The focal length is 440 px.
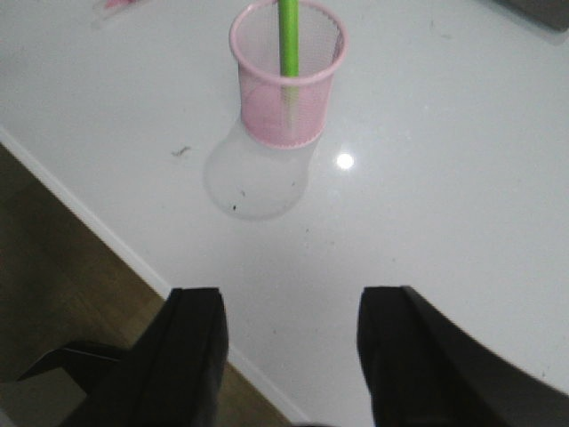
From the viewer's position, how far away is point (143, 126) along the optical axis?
408mm

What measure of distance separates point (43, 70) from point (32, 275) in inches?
35.50

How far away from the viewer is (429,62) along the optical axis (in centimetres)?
45.7

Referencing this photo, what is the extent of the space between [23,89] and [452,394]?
0.463 metres

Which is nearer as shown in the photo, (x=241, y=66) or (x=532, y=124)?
(x=241, y=66)

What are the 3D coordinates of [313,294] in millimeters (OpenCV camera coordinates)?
(25, 72, 346)

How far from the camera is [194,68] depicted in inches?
17.37

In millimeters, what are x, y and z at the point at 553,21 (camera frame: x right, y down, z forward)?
(296, -197, 479)

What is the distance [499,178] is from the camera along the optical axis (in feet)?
1.311

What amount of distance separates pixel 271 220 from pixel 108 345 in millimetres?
901

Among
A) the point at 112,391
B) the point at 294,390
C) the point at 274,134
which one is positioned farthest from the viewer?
the point at 274,134

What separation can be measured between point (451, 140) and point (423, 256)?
0.122 m

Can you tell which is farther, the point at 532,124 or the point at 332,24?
the point at 532,124

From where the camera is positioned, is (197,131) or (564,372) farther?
(197,131)

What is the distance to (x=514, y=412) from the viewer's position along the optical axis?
6.6 centimetres

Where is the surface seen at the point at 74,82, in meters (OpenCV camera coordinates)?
(-0.200, -0.117, 0.427)

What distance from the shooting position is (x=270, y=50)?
0.386m

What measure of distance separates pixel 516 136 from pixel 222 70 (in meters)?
0.292

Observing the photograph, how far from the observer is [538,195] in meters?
0.394

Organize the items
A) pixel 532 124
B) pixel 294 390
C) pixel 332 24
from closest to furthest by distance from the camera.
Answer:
pixel 294 390
pixel 332 24
pixel 532 124

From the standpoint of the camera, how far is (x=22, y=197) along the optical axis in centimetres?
125.8

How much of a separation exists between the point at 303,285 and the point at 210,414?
0.862ft

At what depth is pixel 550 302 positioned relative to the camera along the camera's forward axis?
1.154ft
